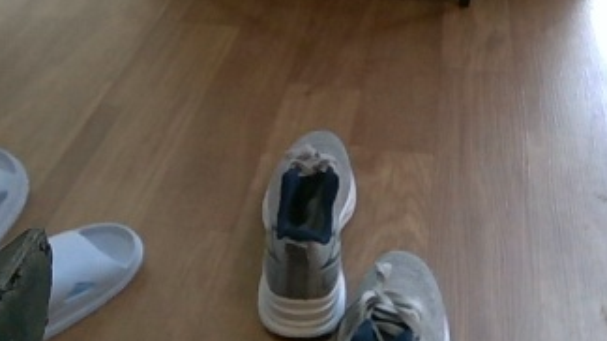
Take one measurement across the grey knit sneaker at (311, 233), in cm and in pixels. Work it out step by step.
Real span ≈ 6.7 cm
Opposite edges: (267, 232), (340, 235)
Apparent span = √((340 − 267)² + (235 − 232)²) = 73 px
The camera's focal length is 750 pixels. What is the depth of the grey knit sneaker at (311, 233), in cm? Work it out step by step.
Distance = focal length × real span ÷ apparent span = 750 × 6.7 ÷ 73 = 68.8 cm
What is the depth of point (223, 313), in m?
0.753
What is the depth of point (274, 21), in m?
1.262
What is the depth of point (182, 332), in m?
0.736
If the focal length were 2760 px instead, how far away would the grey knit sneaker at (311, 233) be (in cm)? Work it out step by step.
Distance = focal length × real span ÷ apparent span = 2760 × 6.7 ÷ 73 = 253.3 cm
